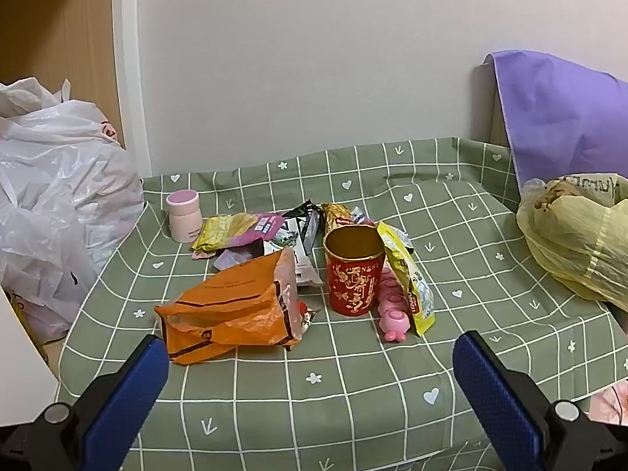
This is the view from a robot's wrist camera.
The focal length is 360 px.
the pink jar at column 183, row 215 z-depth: 485 mm
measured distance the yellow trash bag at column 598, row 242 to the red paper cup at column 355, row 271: 286 mm
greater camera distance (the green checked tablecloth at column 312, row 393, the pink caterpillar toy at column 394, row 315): the pink caterpillar toy
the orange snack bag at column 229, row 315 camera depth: 290 mm
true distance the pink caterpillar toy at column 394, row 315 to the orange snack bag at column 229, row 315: 163 mm
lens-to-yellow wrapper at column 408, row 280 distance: 333 mm
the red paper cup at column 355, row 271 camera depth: 342 mm
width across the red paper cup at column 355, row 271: 56 mm
